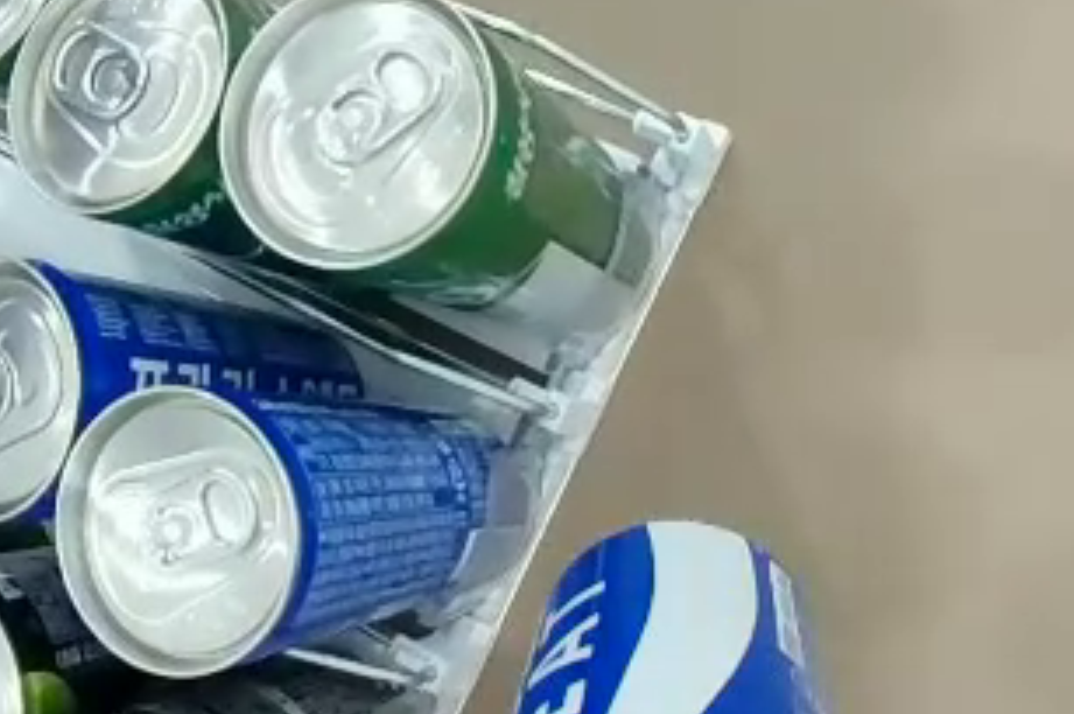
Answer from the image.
Question: Can the hand, opened 7 cm, get around the blue beverage can near x=232, y=533? Yes or no?
Answer: Yes.

Question: How far off is the blue beverage can near x=232, y=533 from whoever took this picture? Round it.
Answer: Roughly 21 cm from the viewpoint.

